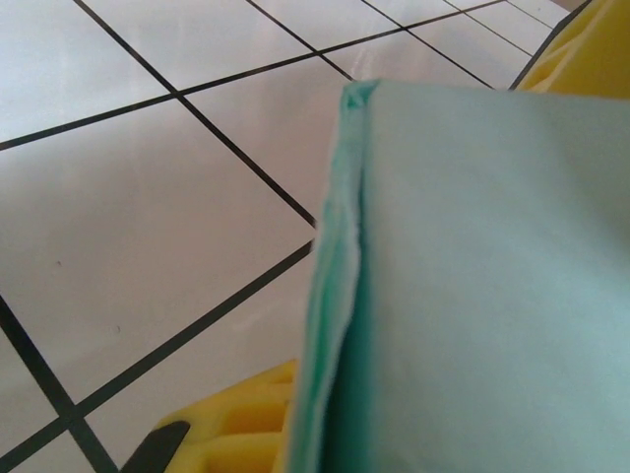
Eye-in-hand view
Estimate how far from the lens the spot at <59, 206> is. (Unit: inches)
About 5.2 inches.
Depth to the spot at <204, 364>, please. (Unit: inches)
About 4.5 inches.
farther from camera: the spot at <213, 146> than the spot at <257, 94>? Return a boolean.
False
